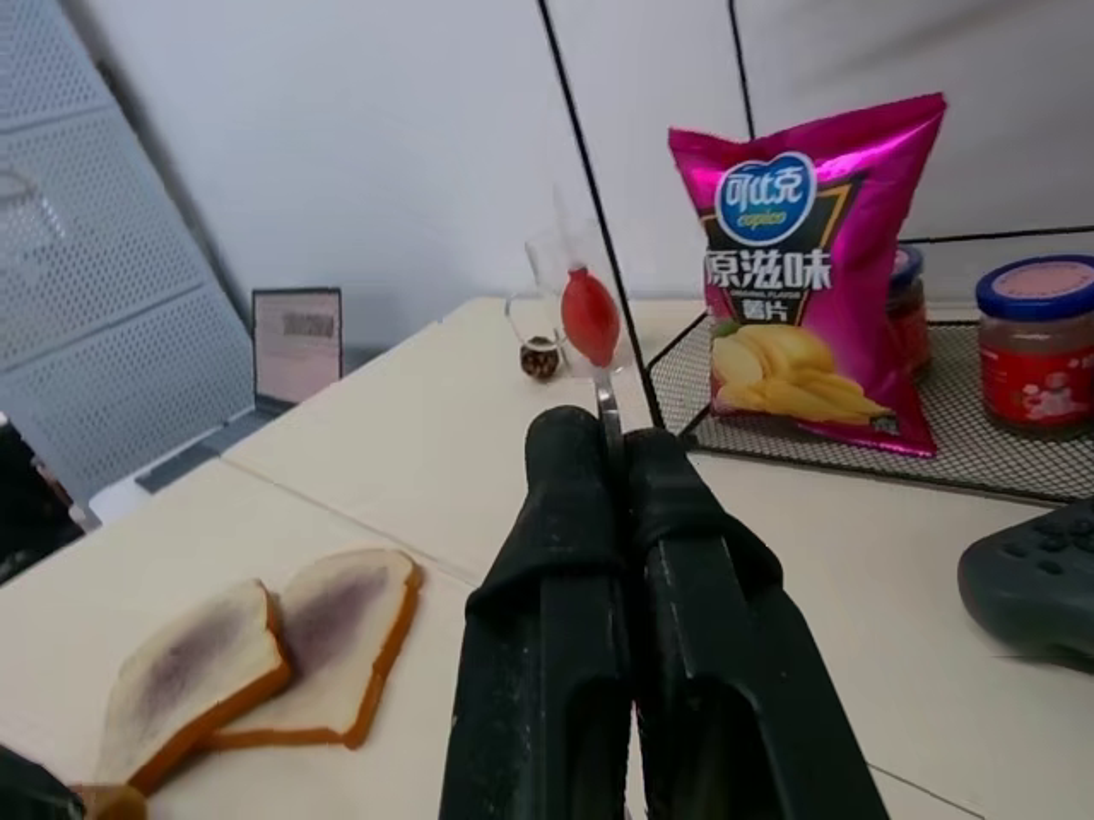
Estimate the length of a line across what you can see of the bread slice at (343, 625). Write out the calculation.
Physical size ≈ 12.7 cm
Endpoints: (283, 743), (383, 550)
Size in pixels = sqrt((383 - 283)^2 + (743 - 550)^2) = 217 px
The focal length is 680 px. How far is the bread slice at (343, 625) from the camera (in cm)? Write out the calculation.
Distance from the camera = focal length * physical size / size in pixels = 680 * 12.7 / 217 = 39.8 cm
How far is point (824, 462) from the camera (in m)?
0.391
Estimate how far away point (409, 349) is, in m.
0.825
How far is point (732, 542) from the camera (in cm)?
6.9
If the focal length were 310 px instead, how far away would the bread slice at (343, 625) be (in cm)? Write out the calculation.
Distance from the camera = focal length * physical size / size in pixels = 310 * 12.7 / 217 = 18.1 cm
